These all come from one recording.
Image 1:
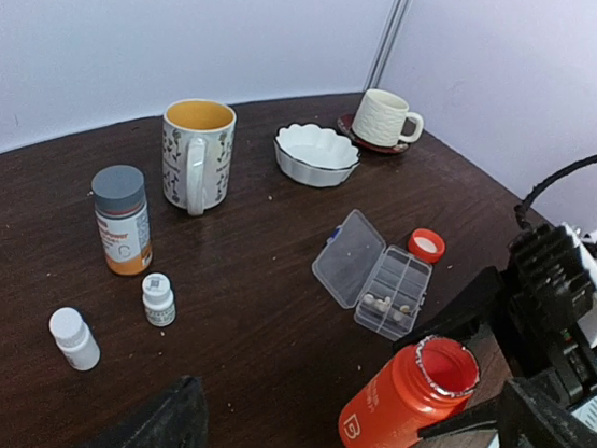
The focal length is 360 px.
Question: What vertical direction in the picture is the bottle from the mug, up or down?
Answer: Down.

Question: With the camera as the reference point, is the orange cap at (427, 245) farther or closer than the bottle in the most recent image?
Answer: Farther.

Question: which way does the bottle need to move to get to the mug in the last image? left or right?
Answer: Left.

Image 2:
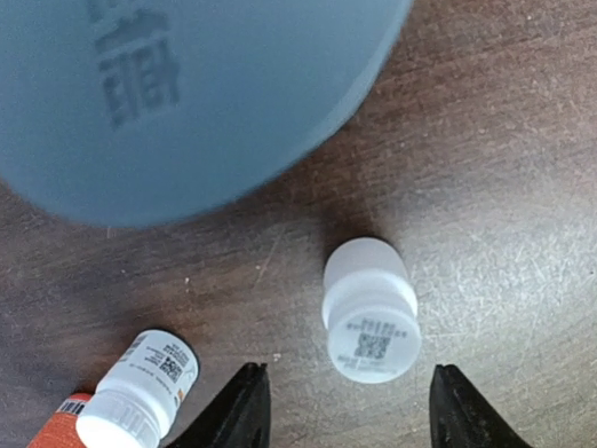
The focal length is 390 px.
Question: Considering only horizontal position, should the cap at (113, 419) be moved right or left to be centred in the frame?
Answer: Right.

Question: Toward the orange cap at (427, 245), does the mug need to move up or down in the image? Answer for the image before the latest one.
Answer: Down.

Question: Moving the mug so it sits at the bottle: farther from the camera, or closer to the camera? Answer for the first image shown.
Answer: Closer.

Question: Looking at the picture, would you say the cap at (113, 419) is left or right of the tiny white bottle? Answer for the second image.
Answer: Left.

